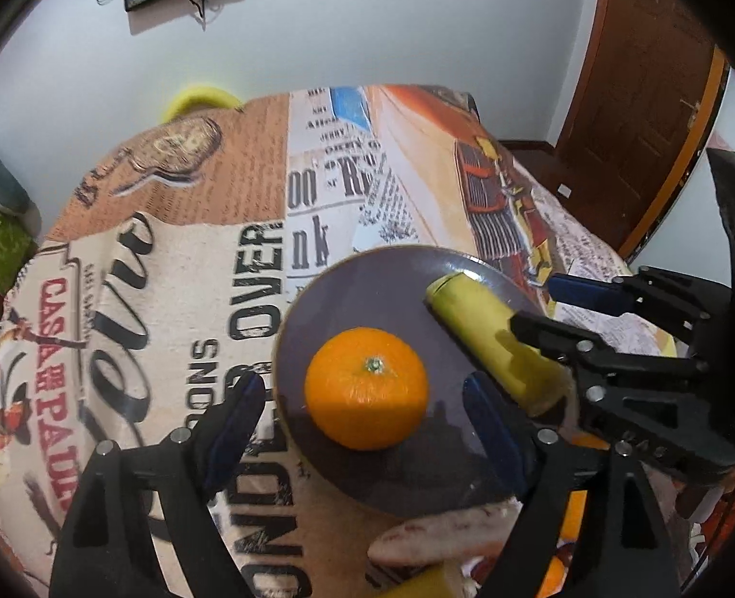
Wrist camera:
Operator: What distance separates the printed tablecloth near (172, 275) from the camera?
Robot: 21 centimeters
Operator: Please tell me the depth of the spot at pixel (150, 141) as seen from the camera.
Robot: 27 centimeters
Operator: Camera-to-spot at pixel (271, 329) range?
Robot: 20 centimeters
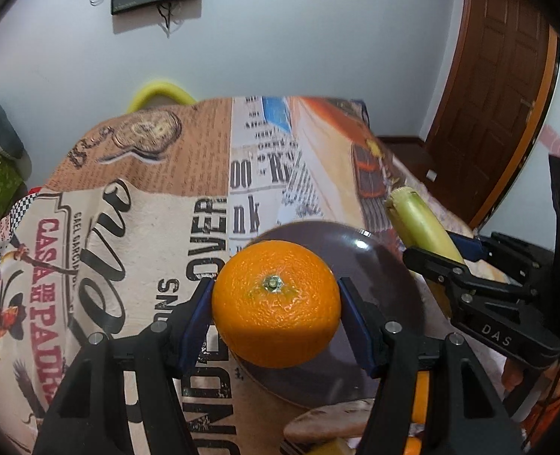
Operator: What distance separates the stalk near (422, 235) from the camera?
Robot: 15 centimeters
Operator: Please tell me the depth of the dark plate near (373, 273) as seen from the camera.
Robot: 22 centimeters
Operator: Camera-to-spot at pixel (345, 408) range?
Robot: 11 centimeters
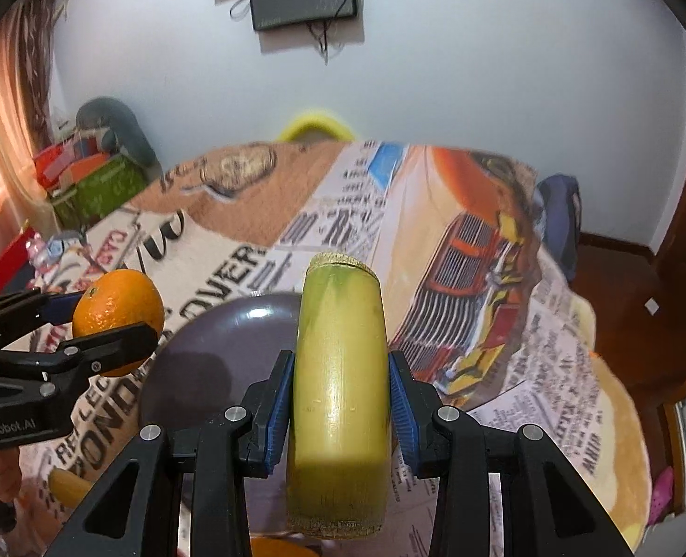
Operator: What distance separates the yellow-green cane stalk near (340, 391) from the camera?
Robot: 9 centimeters
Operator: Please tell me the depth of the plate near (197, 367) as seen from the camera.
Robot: 20 centimeters
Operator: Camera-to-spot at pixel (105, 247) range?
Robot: 32 centimeters
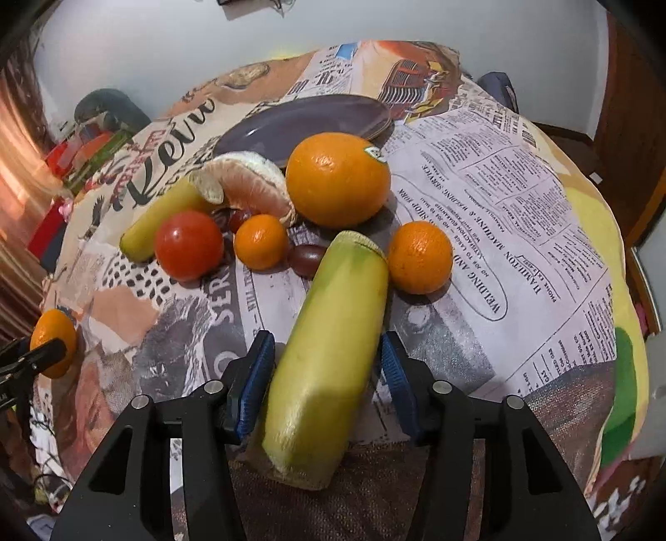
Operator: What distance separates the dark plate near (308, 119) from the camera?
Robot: 26 centimeters
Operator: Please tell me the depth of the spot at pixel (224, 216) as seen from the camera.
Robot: 19 centimeters
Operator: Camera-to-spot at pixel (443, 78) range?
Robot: 29 centimeters
